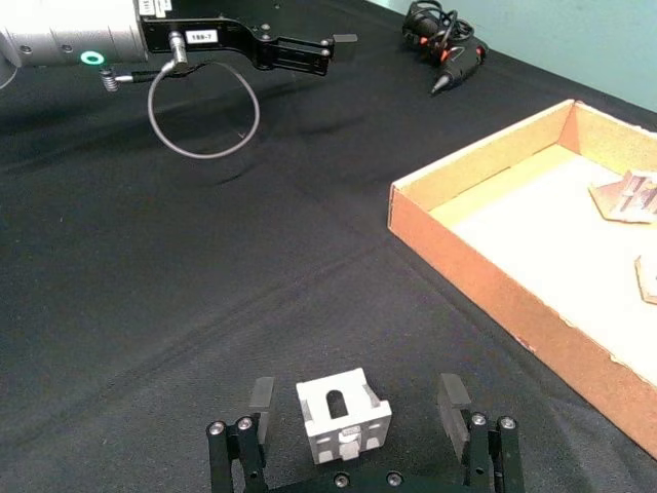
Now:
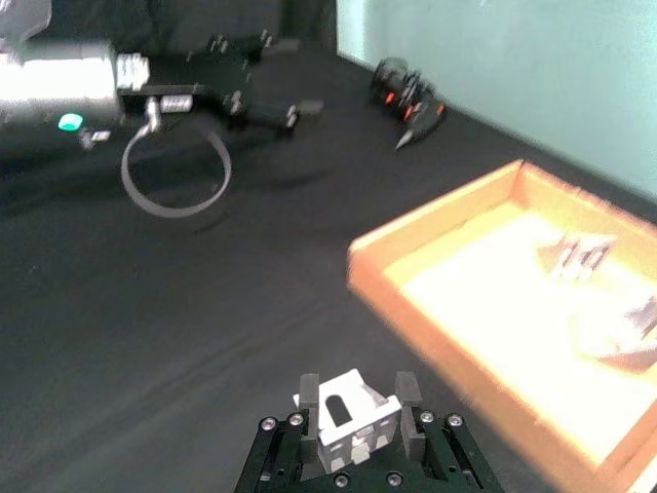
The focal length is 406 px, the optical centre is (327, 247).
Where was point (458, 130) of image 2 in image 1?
[499, 74]
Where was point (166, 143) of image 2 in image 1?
[192, 95]
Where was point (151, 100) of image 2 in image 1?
[175, 33]
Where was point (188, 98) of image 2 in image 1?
[213, 32]
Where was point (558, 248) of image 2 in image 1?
[621, 185]
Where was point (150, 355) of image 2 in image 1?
[184, 301]
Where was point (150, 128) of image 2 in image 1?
[175, 62]
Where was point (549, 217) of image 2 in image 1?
[605, 159]
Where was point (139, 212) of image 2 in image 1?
[165, 161]
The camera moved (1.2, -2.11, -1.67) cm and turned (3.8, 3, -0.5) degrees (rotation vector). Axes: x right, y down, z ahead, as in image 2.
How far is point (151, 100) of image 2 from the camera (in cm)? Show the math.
Same point in image 1: (175, 33)
Lens distortion: small
With the camera's turn undone = (175, 33) rotated by (-3.8, -3, 0.5) degrees = (157, 61)
Shift in y = 61 - 100 = -39 px
Pixels from centre = 61 - 247 = -186 px
Depth = (focal length * move down - pixels from centre * move ahead) / shift = (406 * (-2.11) - (-186) * (-1.67)) / (-39) = (-856.66 - 310.62) / (-39) = -1167.28 / (-39) = 29.9 cm
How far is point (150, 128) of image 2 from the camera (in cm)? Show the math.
Same point in image 1: (175, 62)
Lens distortion: small
With the camera's turn undone = (175, 62) rotated by (-3.8, -3, 0.5) degrees = (156, 89)
Shift in y = 89 - 128 = -39 px
Pixels from centre = 89 - 247 = -158 px
Depth = (focal length * move down - pixels from centre * move ahead) / shift = (406 * (-2.11) - (-158) * (-1.67)) / (-39) = (-856.66 - 263.86) / (-39) = -1120.52 / (-39) = 28.7 cm
